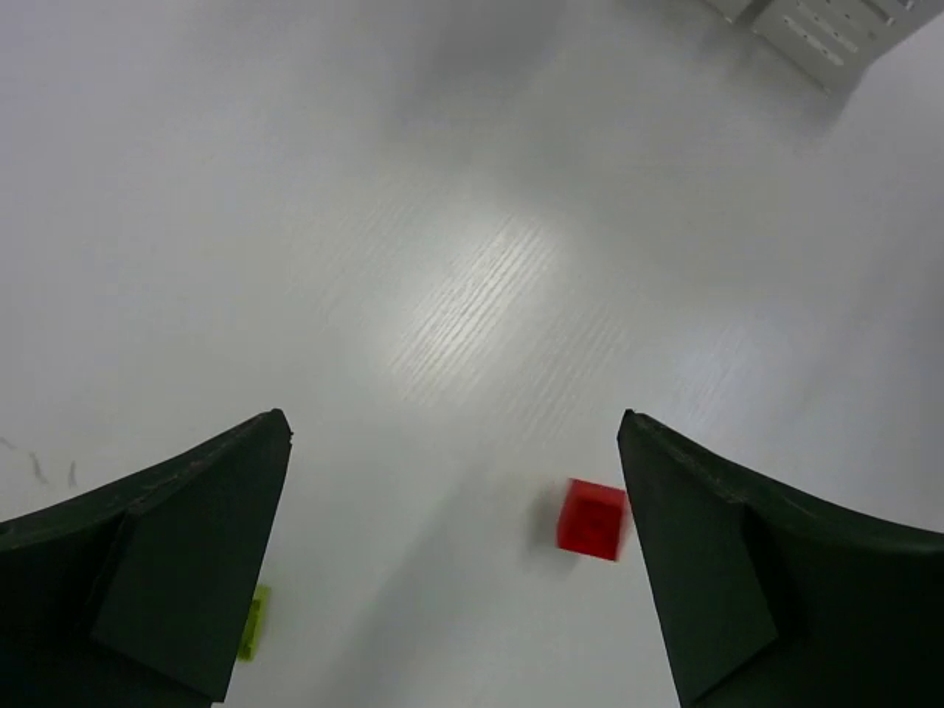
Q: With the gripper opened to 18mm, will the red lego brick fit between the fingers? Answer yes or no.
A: no
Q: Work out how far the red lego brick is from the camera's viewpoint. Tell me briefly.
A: Roughly 300mm.
